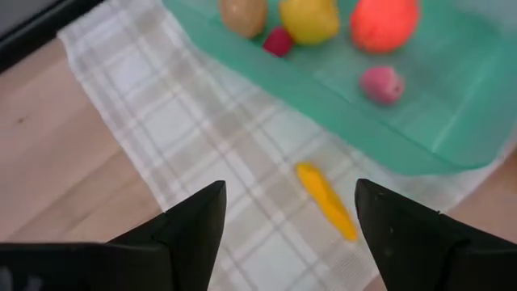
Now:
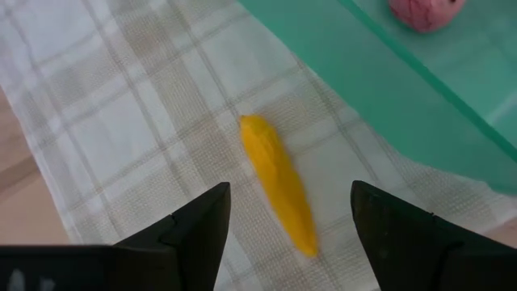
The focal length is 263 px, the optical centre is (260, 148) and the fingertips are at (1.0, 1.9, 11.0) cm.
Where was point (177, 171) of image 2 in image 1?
[259, 204]
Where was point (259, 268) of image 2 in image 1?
[324, 257]
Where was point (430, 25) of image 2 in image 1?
[389, 101]
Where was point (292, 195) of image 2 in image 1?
[336, 205]
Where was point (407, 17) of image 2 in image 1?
[375, 99]
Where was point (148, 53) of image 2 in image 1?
[230, 136]
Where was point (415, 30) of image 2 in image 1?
[381, 105]
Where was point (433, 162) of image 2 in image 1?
[412, 171]
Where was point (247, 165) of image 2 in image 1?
[304, 193]
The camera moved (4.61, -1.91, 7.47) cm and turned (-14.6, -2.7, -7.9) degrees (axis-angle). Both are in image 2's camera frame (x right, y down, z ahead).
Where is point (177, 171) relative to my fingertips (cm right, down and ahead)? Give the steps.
In image 1: (259, 204)
Lens distortion: small
Corrected for the turn = (259, 204) rotated by (14.6, 2.7, 7.9) degrees = (268, 137)
Shift in x = 268 - 177 = 91 px
Pixels from centre = 268 - 260 = 8 px
Depth = (focal length × move right - pixels from centre × move ahead) / shift = (263 × 4.61 - 8 × 7.47) / 91 = (1212.43 - 59.76) / 91 = 1152.67 / 91 = 12.7 cm
Right of the camera = (x - centre x) × depth / focal length = (177 - 260) × 12.7 / 263 = -4.0 cm
Down from the camera = (y - centre y) × depth / focal length = (171 - 148) × 12.7 / 263 = 1.1 cm
From the fingertips = (right, down, depth) - fingertips = (-4.0, 1.1, 12.7) - (1.0, 1.9, 11.0) = (-5.0, -0.8, 1.7) cm
Between the fingers? no
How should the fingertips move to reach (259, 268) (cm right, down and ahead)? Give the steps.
In image 1: (324, 257)
Lens distortion: small
Corrected for the turn = (324, 257) rotated by (14.6, 2.7, 7.9) degrees = (322, 193)
Shift in y = 193 - 268 = -75 px
Pixels from centre = 193 - 148 = 45 px
Depth = (focal length × move down - pixels from centre × move ahead) / shift = (263 × (-1.91) - 45 × 7.47) / (-75) = (-502.33 - 336.15) / (-75) = -838.48 / (-75) = 11.2 cm
Right of the camera = (x - centre x) × depth / focal length = (259 - 260) × 11.2 / 263 = 0.0 cm
Down from the camera = (y - centre y) × depth / focal length = (268 - 148) × 11.2 / 263 = 5.1 cm
From the fingertips = (right, down, depth) - fingertips = (0.0, 5.1, 11.2) - (1.0, 1.9, 11.0) = (-1.0, 3.2, 0.2) cm
Between the fingers? no
